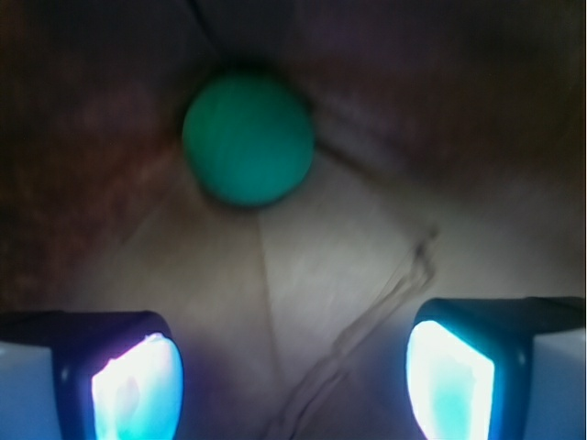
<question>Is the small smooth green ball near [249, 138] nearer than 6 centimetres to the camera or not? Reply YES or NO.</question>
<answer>NO</answer>
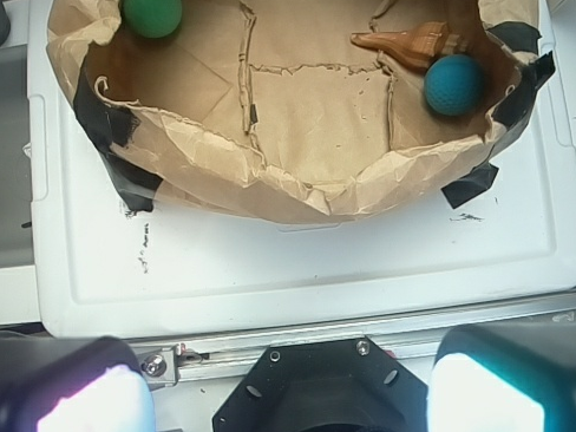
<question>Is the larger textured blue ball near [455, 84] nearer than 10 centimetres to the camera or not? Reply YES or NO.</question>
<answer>NO</answer>
